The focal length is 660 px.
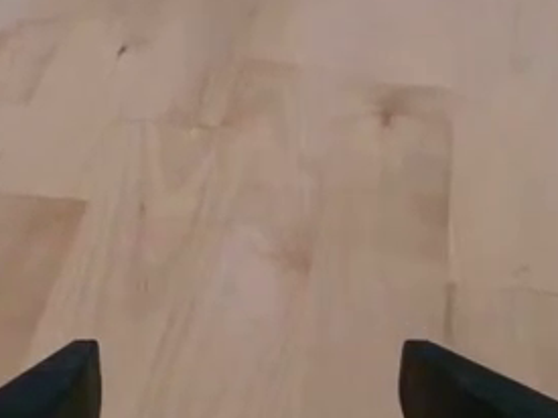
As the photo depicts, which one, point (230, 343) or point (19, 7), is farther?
point (19, 7)

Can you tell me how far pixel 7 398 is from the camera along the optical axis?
76 mm

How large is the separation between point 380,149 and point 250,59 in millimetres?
78

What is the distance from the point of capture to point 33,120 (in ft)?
0.95

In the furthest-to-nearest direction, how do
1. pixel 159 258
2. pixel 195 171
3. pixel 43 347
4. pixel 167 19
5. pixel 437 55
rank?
pixel 167 19 > pixel 437 55 > pixel 195 171 > pixel 159 258 > pixel 43 347

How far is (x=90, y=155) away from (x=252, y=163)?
7.0 centimetres

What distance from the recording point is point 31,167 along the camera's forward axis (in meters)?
0.27

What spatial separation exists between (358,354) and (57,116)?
170 mm

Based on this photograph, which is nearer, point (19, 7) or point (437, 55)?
point (437, 55)

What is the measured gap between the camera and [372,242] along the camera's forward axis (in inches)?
9.63

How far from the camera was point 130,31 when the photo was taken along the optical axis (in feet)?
1.07

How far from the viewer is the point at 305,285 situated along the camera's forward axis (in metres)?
0.23

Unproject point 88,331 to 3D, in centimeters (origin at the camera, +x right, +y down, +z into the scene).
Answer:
(-6.8, 4.3, 22.3)

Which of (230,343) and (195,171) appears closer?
(230,343)

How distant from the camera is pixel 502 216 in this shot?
251 millimetres

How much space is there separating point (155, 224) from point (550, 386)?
0.15 meters

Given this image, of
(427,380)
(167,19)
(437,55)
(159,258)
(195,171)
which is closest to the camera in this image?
(427,380)

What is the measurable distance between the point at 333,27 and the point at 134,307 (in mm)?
168

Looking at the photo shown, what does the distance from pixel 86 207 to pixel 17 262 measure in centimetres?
3.5

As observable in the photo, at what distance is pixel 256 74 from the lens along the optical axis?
0.30 metres

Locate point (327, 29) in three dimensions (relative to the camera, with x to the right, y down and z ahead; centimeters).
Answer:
(2.1, -8.3, 31.9)

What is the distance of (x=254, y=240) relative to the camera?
247 millimetres

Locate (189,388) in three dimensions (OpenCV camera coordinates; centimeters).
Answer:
(-3.0, 5.9, 21.0)
